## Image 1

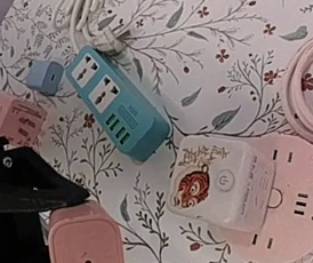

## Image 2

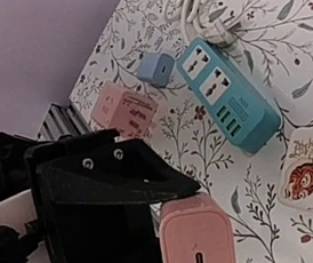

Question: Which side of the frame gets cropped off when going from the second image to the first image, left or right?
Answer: left

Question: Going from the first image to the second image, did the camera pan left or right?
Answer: left

